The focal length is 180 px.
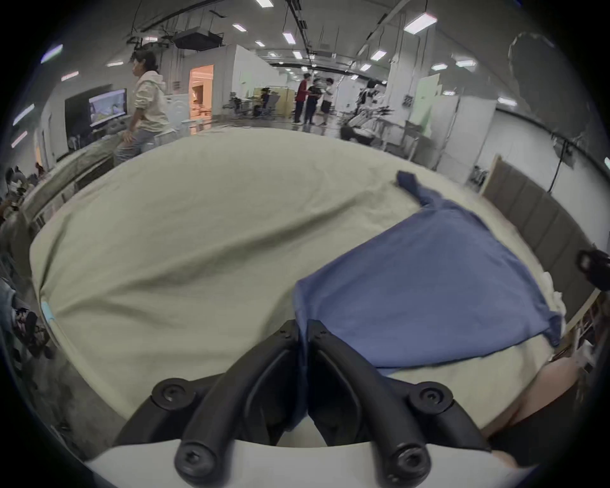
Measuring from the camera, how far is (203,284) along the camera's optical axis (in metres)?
0.149

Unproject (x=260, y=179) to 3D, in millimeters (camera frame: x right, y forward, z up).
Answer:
(-83, 312, 119)

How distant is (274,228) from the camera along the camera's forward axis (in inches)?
8.32

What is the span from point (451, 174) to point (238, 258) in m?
3.513

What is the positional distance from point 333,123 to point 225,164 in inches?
266.50

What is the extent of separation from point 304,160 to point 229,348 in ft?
1.460

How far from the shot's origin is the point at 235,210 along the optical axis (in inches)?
9.04

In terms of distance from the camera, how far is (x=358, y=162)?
1.737ft

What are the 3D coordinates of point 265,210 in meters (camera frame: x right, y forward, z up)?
(-0.053, 0.239, 0.047)

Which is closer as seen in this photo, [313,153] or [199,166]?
[199,166]

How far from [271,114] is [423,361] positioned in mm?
7058

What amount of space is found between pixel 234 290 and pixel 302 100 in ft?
20.311

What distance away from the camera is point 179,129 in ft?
5.542

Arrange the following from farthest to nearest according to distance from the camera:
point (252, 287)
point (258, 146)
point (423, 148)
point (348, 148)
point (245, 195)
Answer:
point (423, 148)
point (348, 148)
point (258, 146)
point (245, 195)
point (252, 287)

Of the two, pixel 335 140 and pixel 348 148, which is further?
pixel 335 140

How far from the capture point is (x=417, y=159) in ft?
11.028

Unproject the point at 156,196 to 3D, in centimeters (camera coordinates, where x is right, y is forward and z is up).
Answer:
(-25.7, 23.6, 8.4)

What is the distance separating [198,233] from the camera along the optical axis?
0.187 meters

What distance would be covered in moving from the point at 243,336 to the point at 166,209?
0.217 metres

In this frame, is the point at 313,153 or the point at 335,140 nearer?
the point at 313,153

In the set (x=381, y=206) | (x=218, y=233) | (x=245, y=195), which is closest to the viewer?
(x=218, y=233)

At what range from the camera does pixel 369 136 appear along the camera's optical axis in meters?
3.221

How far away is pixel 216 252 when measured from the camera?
17.1 cm
